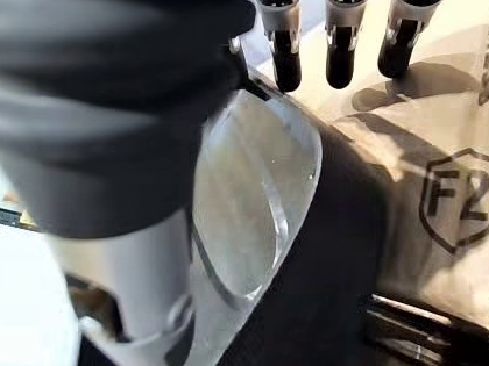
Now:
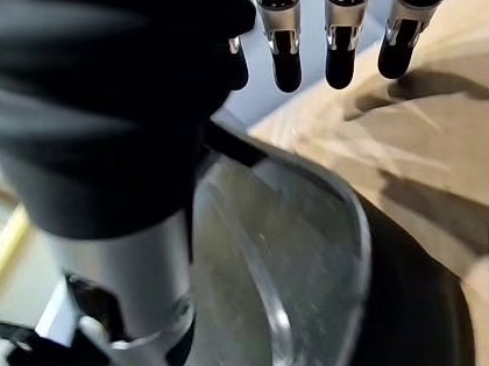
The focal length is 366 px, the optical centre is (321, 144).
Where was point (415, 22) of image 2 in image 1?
on the gripper
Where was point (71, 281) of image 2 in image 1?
on the gripper
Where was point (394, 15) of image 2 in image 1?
on the gripper
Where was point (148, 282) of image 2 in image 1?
on the gripper
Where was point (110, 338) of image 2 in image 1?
on the gripper
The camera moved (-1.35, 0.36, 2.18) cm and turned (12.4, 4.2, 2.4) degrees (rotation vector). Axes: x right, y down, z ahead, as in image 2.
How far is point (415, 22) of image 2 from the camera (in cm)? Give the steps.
Same point in image 1: it moves with the camera, so can't triangulate
Depth by eye: about 12.3 cm
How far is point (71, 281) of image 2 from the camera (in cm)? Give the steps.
Same point in image 1: it moves with the camera, so can't triangulate
Depth by eye: about 7.3 cm
